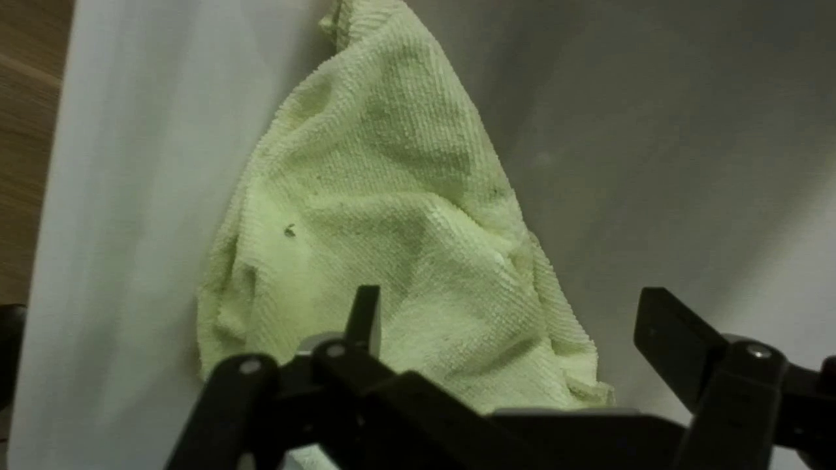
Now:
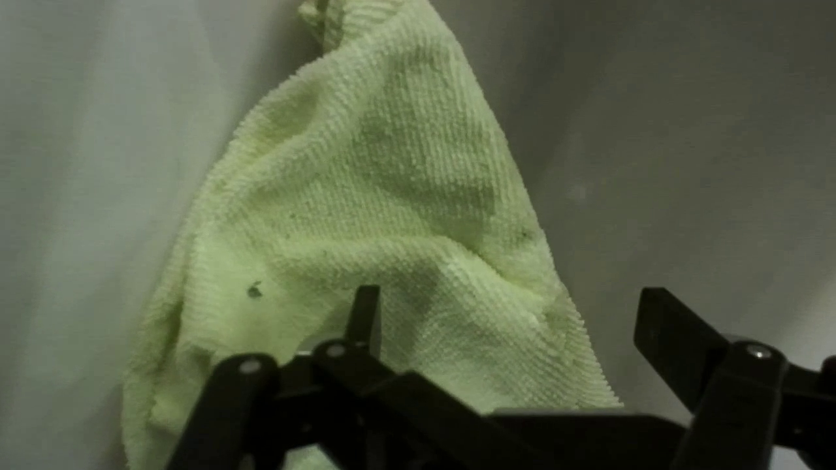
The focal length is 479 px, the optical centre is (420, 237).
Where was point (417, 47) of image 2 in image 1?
[403, 46]
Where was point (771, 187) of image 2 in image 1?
[713, 154]
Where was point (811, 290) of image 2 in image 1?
[759, 246]
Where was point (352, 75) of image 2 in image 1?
[354, 68]
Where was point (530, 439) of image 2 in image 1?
on the gripper
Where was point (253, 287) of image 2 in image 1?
[288, 229]
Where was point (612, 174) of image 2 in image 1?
[571, 144]
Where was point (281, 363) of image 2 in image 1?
on the gripper
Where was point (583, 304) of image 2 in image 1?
[553, 253]
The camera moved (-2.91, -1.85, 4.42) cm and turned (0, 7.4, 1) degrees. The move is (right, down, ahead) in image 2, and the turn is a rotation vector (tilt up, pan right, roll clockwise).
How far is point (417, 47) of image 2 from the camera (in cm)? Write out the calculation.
In image 1: (403, 46)
Lens distortion: small
With the camera's turn undone = (403, 46) rotated by (0, -7.4, -1) degrees = (337, 44)
Shift in x = 337 - 417 = -80 px
Pixels from centre = 337 - 420 = -83 px
Depth = (focal length * move right - pixels from centre * move ahead) / shift = (479 * (-2.91) - (-83) * 4.42) / (-80) = (-1393.89 - (-366.86)) / (-80) = -1027.03 / (-80) = 12.8 cm
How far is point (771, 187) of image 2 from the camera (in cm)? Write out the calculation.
In image 1: (713, 154)
Lens distortion: small
With the camera's turn undone = (713, 154) rotated by (0, -7.4, -1) degrees = (632, 155)
Shift in x = 632 - 771 = -139 px
Pixels from centre = 632 - 420 = 212 px
Depth = (focal length * move right - pixels from centre * move ahead) / shift = (479 * (-2.91) - 212 * 4.42) / (-139) = (-1393.89 - 937.04) / (-139) = -2330.93 / (-139) = 16.8 cm
